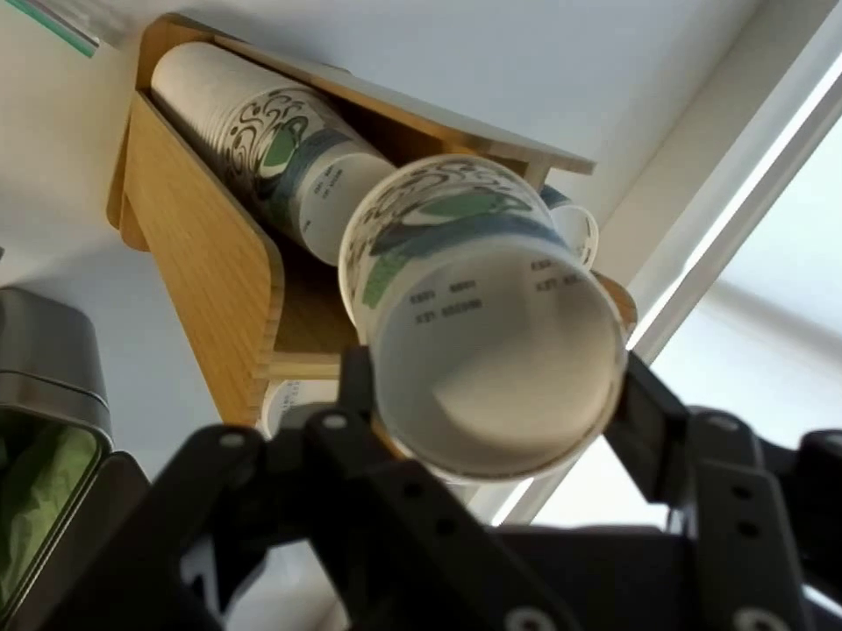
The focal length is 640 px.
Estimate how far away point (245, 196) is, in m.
0.368
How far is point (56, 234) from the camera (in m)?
0.663
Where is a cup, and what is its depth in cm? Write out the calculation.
Location: (481, 309)
Opposite edges: (371, 351), (597, 281)
Span in the image = √((597 - 371)² + (351 - 281)²) = 237 px
True span ≈ 5.4 cm
Distance = focal length · true span / span in the image = 640 · 5.4 / 237 = 14.6 cm
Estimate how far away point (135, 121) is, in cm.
59.8
